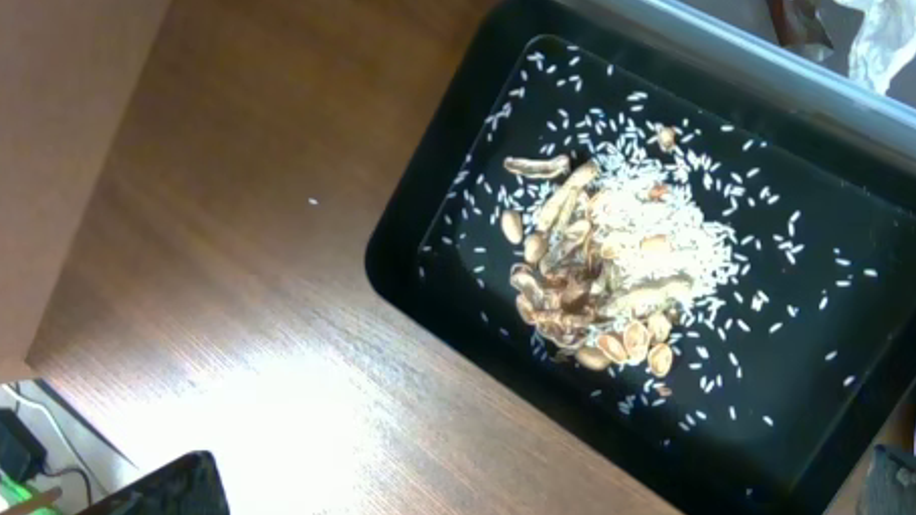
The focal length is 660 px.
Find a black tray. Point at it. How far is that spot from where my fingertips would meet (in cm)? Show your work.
Where the fingertips would meet: at (542, 484), depth ≈ 9.5 cm
Black tray: at (751, 471), depth ≈ 34.0 cm
Forward = object depth - fingertip depth = 34.0 - 9.5 = 24.5 cm
Right of the fingertips ≈ 10.6 cm
Down from the fingertips ≈ 8.0 cm
Total distance = sqrt(forward^2 + right^2 + down^2) = sqrt(24.5^2 + 10.6^2 + 8.0^2) = 27.9 cm
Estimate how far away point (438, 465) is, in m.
0.405
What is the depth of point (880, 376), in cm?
31.7
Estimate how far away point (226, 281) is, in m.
0.465
